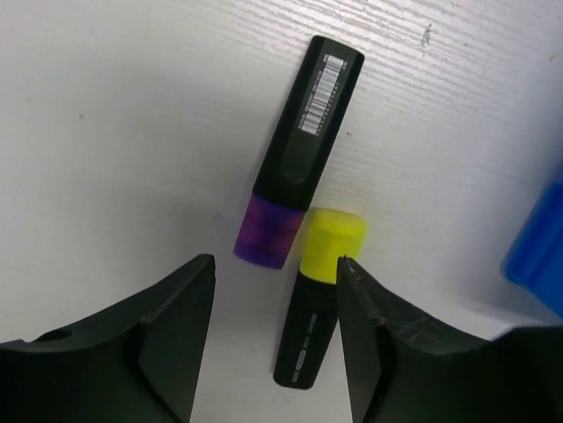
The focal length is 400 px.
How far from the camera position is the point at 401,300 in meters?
0.10

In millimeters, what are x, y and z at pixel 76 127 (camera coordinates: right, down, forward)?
(-95, -39, 184)

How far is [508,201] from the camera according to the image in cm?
19.7

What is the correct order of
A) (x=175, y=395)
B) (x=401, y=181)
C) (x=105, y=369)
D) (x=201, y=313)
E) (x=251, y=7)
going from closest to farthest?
(x=105, y=369)
(x=175, y=395)
(x=201, y=313)
(x=251, y=7)
(x=401, y=181)

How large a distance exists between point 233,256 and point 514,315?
0.16 meters

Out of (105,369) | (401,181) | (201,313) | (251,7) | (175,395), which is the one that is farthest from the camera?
(401,181)

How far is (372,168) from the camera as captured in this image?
0.627ft

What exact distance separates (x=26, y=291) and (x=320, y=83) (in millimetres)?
187

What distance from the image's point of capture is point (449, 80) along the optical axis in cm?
17.8

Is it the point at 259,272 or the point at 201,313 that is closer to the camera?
the point at 201,313

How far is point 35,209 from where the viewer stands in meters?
0.20

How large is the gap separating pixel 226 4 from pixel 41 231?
14.2cm

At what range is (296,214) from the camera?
18.3cm

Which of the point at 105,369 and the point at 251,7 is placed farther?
the point at 251,7

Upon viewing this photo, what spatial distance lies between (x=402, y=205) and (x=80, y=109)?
0.16 metres

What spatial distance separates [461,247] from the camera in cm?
20.5

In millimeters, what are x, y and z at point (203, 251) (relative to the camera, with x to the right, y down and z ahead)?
(-40, 21, 205)

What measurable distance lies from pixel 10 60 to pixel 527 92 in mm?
232

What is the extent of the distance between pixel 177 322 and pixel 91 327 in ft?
0.08

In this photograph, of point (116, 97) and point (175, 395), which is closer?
point (175, 395)

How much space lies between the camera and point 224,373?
0.755 ft

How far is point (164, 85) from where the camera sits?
0.585 ft

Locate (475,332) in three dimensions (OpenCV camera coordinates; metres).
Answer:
(0.111, 0.069, 0.222)
